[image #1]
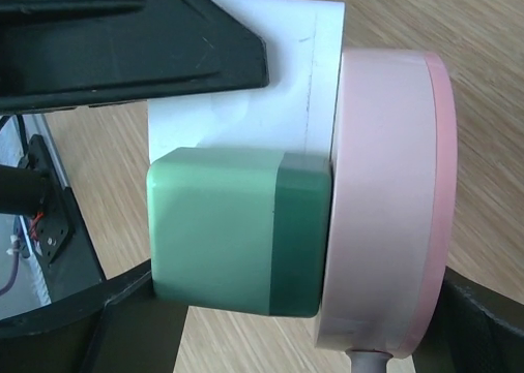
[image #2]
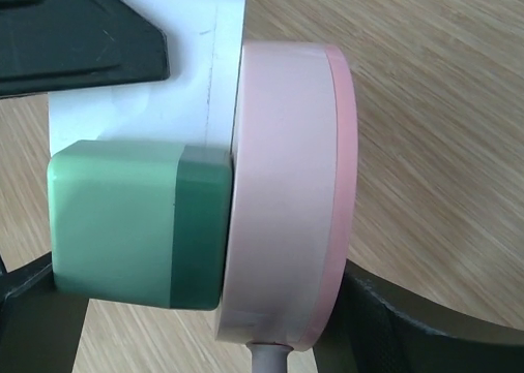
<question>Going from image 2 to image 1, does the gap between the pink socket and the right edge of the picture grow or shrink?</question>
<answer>shrink</answer>
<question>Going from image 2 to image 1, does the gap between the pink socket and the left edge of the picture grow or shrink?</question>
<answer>grow</answer>
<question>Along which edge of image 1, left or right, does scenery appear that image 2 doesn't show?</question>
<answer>left</answer>
